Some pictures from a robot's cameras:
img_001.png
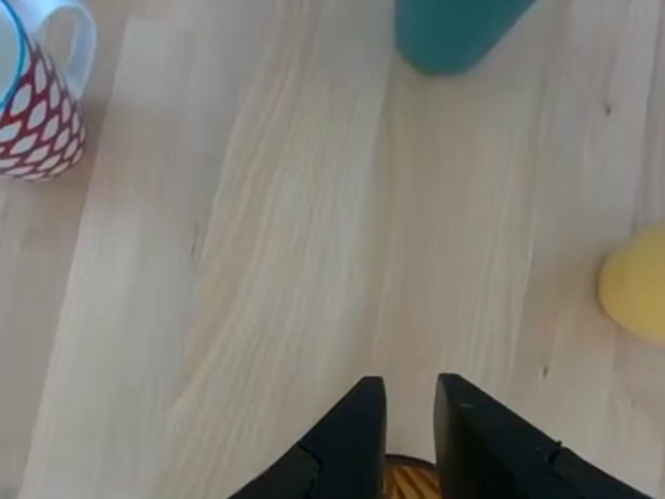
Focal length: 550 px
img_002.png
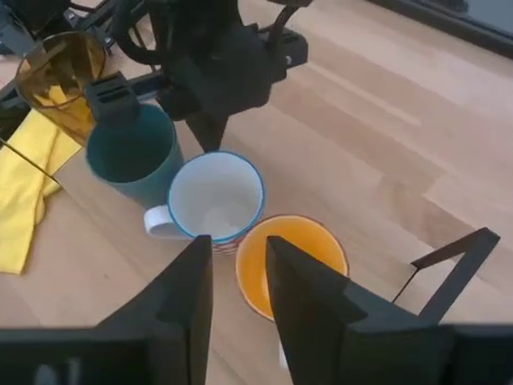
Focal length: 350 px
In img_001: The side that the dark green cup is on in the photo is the right.
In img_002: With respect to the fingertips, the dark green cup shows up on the left side of the frame.
